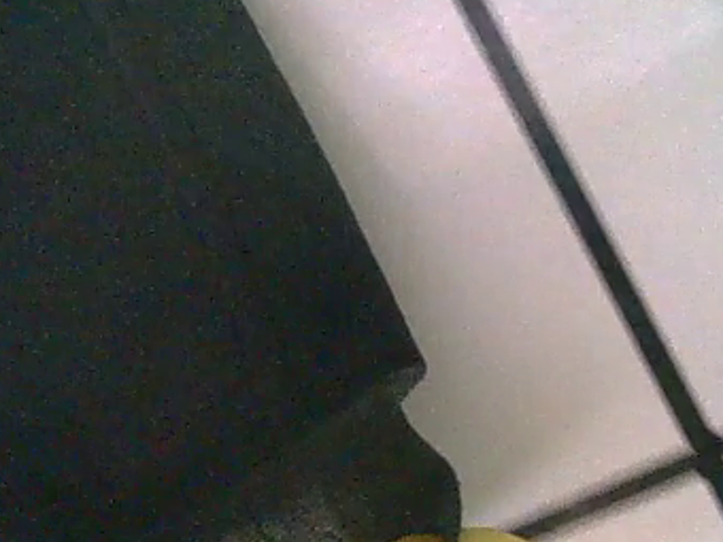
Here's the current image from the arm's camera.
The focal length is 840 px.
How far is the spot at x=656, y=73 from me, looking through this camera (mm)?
110
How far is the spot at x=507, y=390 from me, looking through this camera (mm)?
119
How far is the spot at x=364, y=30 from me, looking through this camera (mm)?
124
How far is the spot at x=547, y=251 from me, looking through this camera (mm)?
116
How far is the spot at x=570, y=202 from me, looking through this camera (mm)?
115
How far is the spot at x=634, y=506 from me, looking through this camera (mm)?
114
